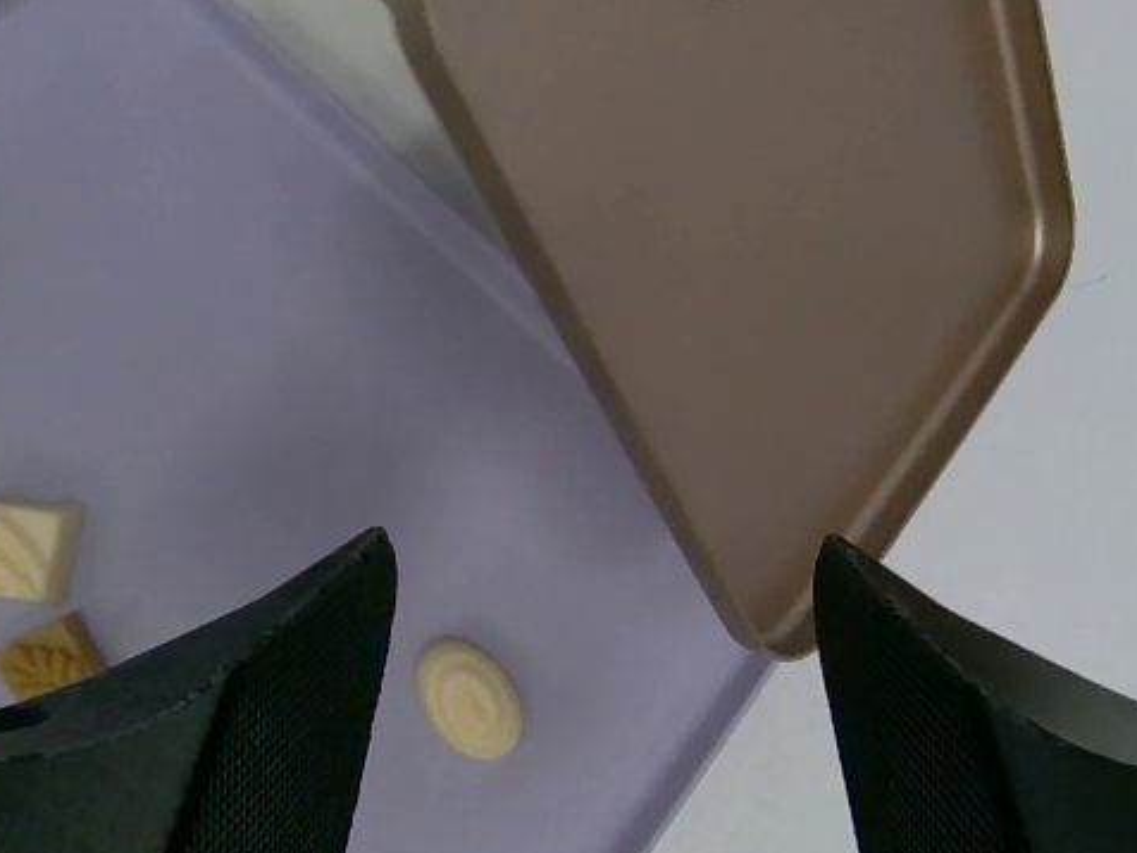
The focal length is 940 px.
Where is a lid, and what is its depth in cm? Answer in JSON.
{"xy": [783, 198], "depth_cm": 22.3}
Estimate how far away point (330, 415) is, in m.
0.279
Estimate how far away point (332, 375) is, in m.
0.281
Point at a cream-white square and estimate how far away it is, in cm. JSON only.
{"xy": [13, 546], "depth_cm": 23.6}
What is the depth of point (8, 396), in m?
0.252
